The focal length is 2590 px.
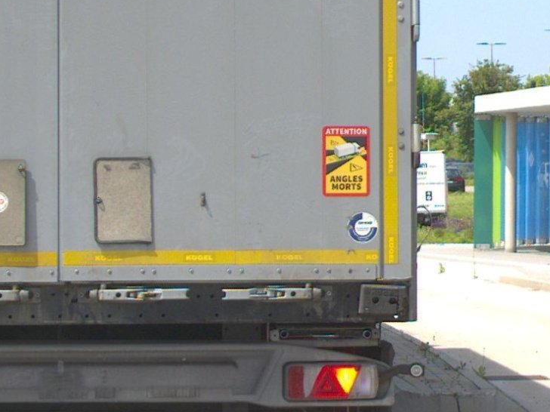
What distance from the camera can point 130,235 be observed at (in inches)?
358

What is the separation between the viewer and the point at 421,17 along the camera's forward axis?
29.5 feet

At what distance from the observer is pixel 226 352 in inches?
453

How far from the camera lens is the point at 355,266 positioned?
29.6ft

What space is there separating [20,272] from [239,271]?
0.76 metres

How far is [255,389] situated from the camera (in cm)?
924

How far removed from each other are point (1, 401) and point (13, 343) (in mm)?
3307

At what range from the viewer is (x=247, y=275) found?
29.5 ft

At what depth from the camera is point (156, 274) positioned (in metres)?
8.96

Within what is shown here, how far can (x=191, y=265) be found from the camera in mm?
8971

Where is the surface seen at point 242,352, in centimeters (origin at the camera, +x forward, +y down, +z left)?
(1128, 63, 14)

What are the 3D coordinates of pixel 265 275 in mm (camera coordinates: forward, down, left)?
(8984, 238, 33)

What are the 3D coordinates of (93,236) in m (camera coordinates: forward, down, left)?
(9.20, 0.11, 0.64)

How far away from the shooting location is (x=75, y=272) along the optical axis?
8948 mm
